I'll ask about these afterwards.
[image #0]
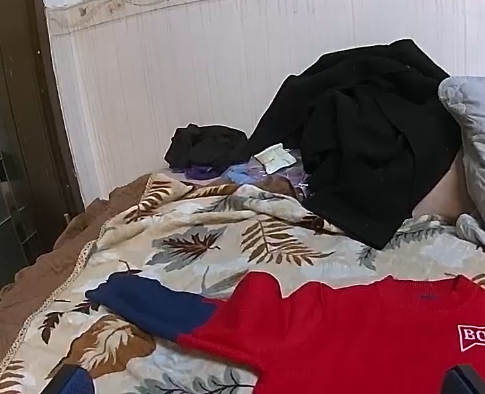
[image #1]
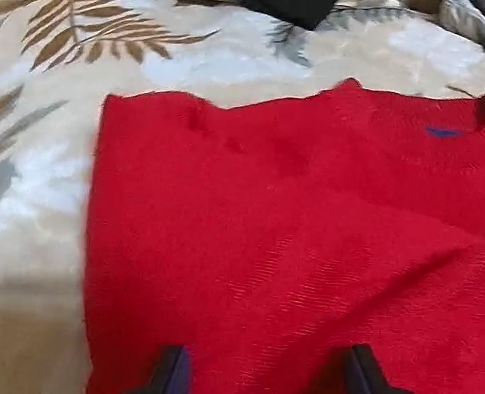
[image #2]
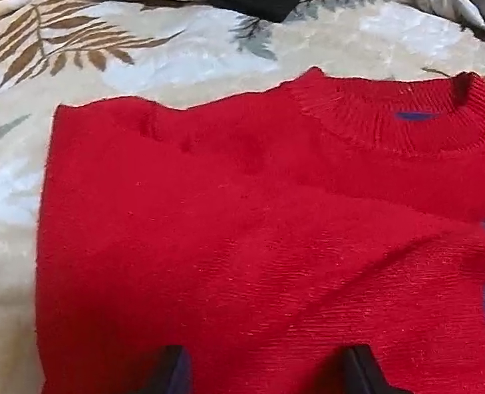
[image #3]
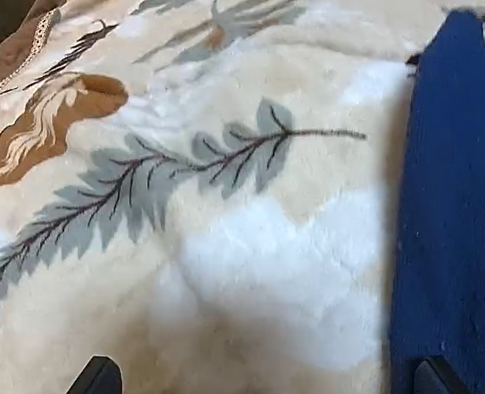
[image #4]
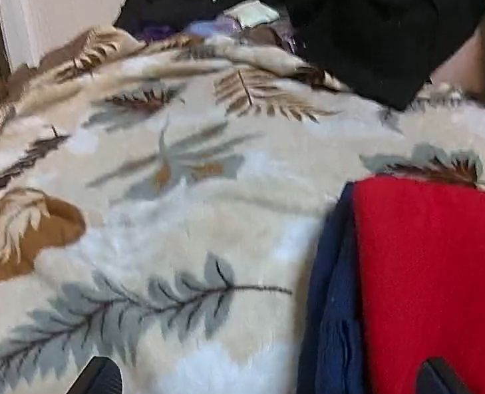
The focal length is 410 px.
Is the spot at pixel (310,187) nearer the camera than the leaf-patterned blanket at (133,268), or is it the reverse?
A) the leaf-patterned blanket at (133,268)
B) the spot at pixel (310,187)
A) the leaf-patterned blanket at (133,268)
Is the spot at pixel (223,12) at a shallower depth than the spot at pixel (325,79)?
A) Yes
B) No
B) No
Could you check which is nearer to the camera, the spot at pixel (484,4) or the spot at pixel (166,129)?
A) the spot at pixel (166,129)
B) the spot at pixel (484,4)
A) the spot at pixel (166,129)
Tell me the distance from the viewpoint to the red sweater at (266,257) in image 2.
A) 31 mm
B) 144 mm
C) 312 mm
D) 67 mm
B) 144 mm
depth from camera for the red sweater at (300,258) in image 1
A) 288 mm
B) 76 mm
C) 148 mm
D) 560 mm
C) 148 mm
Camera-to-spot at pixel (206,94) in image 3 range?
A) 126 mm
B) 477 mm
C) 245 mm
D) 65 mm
C) 245 mm
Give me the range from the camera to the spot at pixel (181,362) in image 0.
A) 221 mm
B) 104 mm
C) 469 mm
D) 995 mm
C) 469 mm
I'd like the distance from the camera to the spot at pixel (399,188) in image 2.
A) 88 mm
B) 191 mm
B) 191 mm
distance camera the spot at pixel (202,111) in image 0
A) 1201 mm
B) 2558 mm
A) 1201 mm
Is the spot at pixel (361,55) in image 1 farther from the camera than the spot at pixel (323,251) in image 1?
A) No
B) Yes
B) Yes
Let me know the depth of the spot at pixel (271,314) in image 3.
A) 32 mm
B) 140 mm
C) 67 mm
B) 140 mm
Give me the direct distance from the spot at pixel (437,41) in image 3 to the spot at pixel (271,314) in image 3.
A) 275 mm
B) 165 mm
B) 165 mm
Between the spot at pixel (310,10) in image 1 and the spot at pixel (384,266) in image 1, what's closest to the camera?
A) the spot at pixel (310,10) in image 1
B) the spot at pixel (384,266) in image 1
B) the spot at pixel (384,266) in image 1
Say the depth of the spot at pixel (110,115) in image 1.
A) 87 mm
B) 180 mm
B) 180 mm
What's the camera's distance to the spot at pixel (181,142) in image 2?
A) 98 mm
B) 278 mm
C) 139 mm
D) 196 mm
D) 196 mm
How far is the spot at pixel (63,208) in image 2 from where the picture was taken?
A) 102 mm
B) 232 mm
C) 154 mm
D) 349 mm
C) 154 mm
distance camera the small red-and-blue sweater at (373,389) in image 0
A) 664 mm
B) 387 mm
B) 387 mm
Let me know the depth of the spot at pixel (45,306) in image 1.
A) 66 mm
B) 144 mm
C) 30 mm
B) 144 mm
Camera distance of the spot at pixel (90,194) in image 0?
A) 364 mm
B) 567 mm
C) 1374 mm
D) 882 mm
C) 1374 mm
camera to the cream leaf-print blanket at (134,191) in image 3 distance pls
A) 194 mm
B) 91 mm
A) 194 mm
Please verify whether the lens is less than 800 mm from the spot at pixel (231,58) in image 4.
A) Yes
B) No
A) Yes
